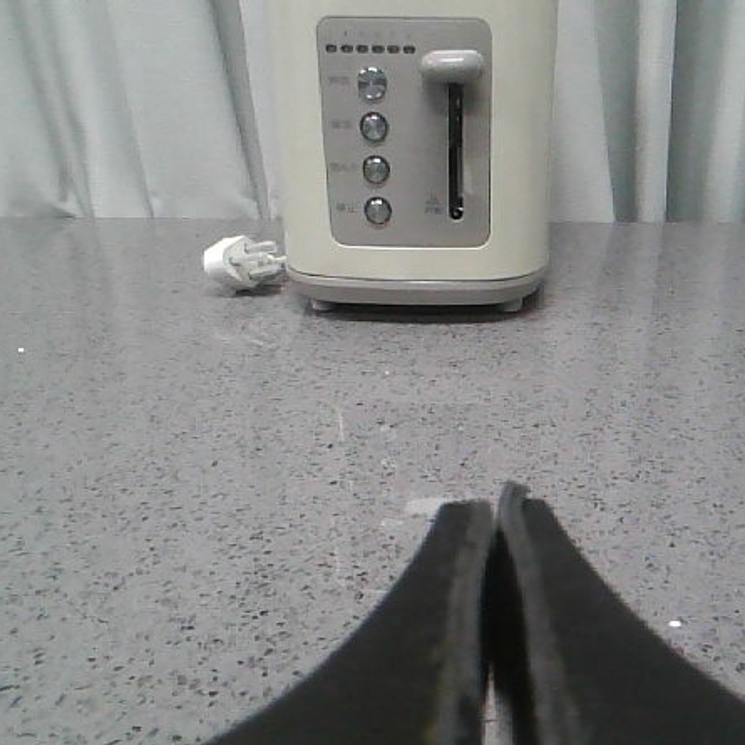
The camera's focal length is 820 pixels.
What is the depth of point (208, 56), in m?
0.634
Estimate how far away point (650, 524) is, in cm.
27.5
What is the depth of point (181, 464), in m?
0.310
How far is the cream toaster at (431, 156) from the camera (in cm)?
42.2
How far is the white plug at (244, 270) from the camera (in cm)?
49.8
